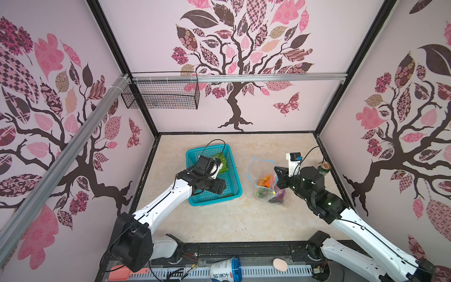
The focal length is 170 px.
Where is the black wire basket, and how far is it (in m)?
(156, 90), 0.965 m
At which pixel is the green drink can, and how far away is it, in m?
(324, 167), 0.921 m
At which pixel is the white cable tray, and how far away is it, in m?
(299, 269), 0.724 m
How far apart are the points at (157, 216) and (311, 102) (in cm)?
109.8
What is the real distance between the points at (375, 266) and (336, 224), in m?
0.16
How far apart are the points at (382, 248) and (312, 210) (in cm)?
17.7
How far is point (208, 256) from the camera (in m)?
0.77
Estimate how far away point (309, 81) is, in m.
0.98
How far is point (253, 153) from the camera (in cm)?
113.1
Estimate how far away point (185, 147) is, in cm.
116.5
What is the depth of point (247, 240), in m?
0.80
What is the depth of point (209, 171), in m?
0.67
